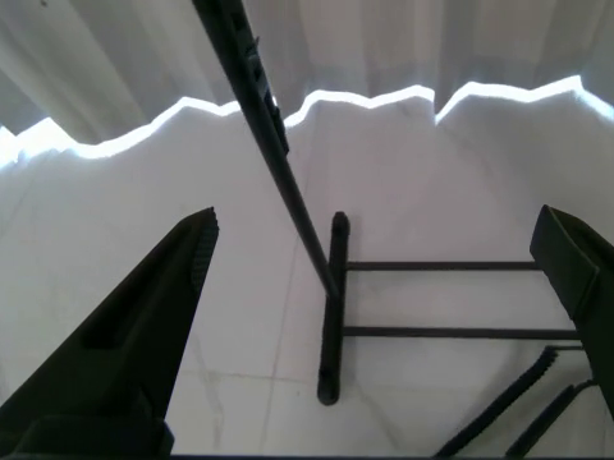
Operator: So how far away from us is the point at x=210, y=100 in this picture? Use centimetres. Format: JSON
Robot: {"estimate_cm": 114.6}
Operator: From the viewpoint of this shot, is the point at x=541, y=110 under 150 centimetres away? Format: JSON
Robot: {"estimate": true}
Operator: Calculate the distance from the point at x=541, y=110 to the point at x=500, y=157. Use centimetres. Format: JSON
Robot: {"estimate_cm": 17.7}
